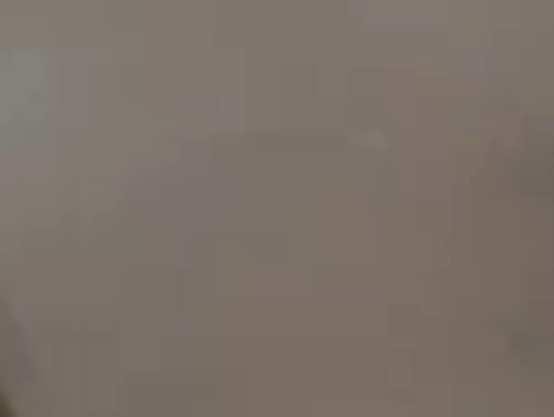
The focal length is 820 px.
**Question:** How much distance separates the camera from the point at (163, 102)? Give it in centimeters.
**Answer:** 53.7 cm

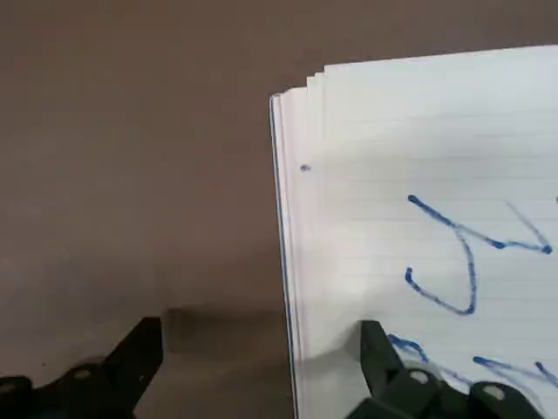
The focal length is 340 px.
**Question:** How much distance separates the camera from the point at (338, 253)? Give it in centimeters.
**Answer:** 14.1 cm

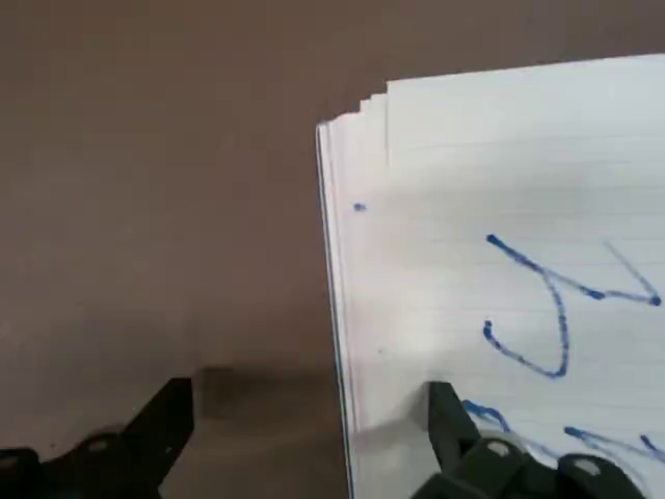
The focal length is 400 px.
**Question:** How much distance separates the camera from the point at (381, 314)? Give it in centimeters.
**Answer:** 14.3 cm

